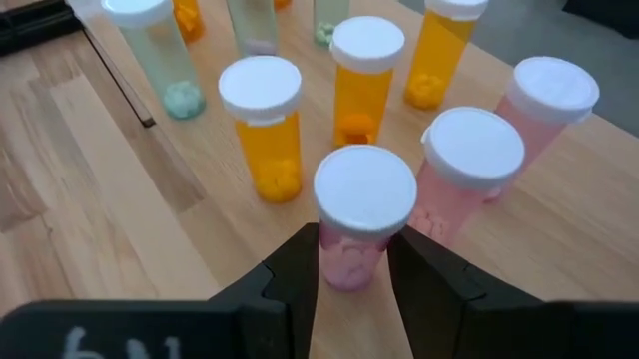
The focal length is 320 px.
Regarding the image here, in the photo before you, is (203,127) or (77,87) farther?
(77,87)

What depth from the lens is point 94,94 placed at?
1.309 ft

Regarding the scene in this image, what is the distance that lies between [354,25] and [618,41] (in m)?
2.558

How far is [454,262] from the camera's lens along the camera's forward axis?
7.4cm

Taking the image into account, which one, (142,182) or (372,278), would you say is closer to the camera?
(372,278)

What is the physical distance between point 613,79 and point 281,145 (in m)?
2.264

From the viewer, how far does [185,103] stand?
0.568 feet

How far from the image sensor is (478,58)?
208mm

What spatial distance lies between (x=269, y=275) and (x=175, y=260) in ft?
0.829

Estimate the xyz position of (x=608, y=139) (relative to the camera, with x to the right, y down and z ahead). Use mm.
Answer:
(152, -22, 172)

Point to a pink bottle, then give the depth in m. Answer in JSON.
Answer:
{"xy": [363, 228], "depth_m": 0.080}

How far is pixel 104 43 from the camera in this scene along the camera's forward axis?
0.214m

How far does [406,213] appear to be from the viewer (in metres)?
0.082

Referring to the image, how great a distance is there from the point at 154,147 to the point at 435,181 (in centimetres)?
34.0

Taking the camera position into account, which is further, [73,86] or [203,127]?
[73,86]

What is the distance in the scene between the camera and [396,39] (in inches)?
4.62

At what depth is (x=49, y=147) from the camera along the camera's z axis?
352 mm

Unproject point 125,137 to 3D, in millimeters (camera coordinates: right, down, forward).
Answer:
(-224, -49, 361)
